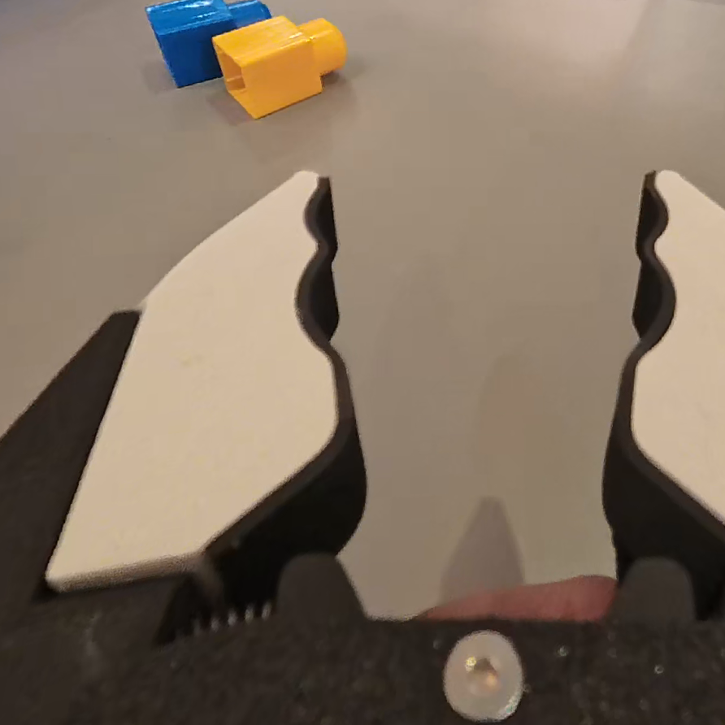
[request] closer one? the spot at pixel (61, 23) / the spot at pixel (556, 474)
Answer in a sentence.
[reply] The spot at pixel (556, 474) is closest.
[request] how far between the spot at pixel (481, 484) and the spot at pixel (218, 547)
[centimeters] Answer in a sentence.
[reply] They're about 15.0 cm apart.
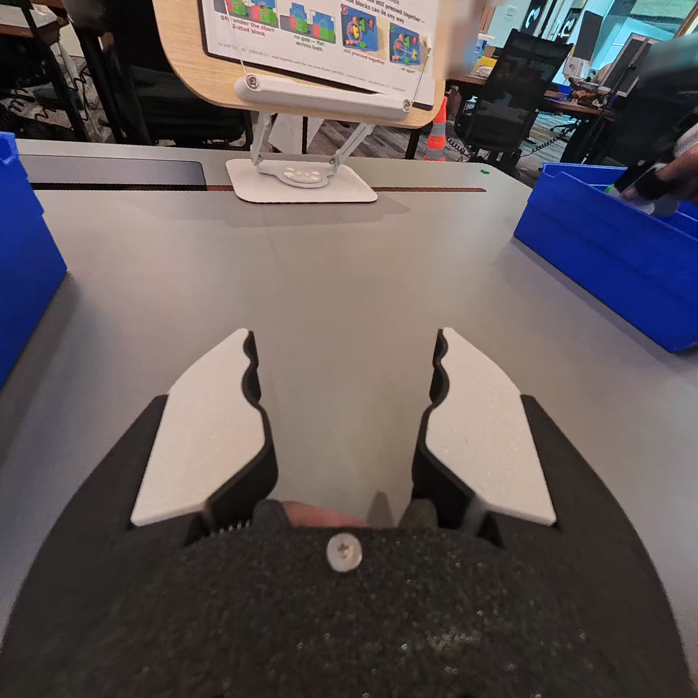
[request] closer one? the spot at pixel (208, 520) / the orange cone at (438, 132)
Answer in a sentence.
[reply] The spot at pixel (208, 520) is closest.
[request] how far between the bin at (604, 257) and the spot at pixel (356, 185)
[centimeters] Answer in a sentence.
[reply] They're about 37.9 cm apart.
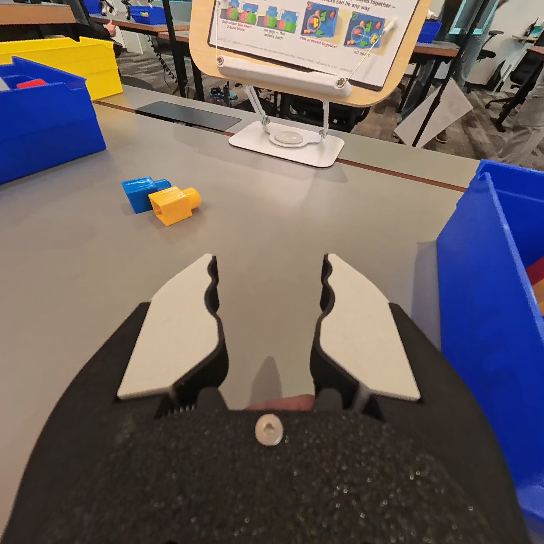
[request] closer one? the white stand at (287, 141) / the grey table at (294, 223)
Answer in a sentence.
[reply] The grey table is closest.
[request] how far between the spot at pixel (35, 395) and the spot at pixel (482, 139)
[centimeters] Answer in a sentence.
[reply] They're about 409.4 cm apart.
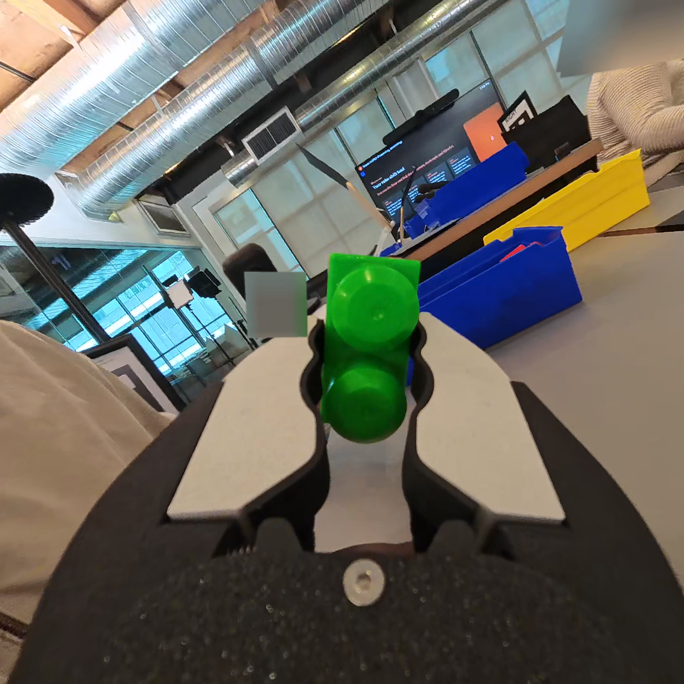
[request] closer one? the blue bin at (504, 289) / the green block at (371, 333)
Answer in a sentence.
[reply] The green block is closest.
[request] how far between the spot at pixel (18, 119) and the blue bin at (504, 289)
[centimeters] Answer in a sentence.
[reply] They're about 346.0 cm apart.
